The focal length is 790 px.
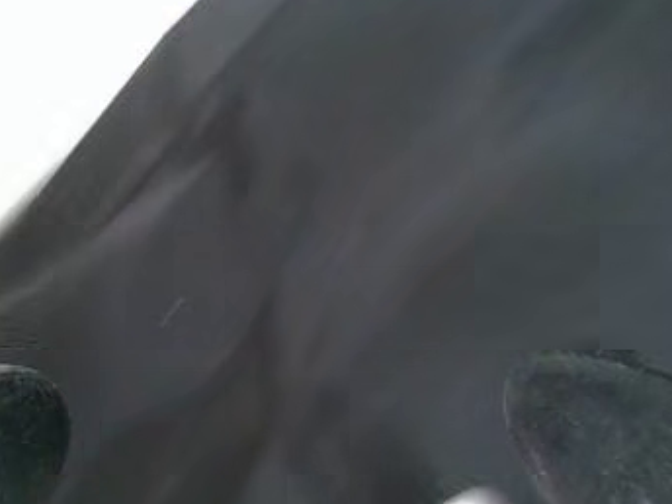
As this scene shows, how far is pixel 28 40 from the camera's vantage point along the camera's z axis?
59.7cm

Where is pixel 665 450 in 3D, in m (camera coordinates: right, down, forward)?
(0.031, 0.019, 0.079)

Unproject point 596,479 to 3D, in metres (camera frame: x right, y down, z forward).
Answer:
(0.027, 0.024, 0.087)

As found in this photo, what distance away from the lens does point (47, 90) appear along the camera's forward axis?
24.19 inches

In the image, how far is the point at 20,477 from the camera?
0.269 ft

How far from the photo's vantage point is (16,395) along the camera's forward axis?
8.5 cm

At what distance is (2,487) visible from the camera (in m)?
0.08

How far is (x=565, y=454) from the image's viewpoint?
94mm

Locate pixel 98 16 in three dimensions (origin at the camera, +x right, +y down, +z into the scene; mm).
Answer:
(-180, -178, 600)

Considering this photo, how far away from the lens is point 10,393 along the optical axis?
8.4 cm

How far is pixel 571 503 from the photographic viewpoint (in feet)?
0.30

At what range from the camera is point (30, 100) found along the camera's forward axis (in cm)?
61.5
